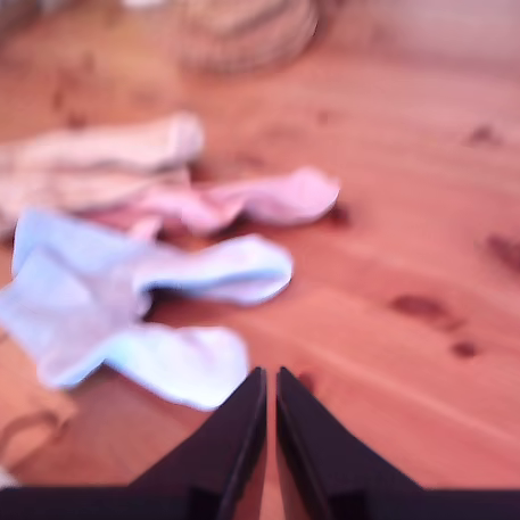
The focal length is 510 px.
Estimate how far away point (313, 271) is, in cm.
39.0
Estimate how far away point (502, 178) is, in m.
0.41
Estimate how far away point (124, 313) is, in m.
0.40
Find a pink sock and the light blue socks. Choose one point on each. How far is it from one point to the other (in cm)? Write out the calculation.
Pink sock: at (256, 199), depth: about 41.5 cm
Light blue socks: at (118, 296), depth: about 40.6 cm
Difference across the image: about 13.3 cm
Depth difference = 41.5 - 40.6 = 0.9 cm
Straight-line distance = sqrt(difference across the image^2 + depth difference^2) = sqrt(13.3^2 + 0.9^2) = 13.3 cm
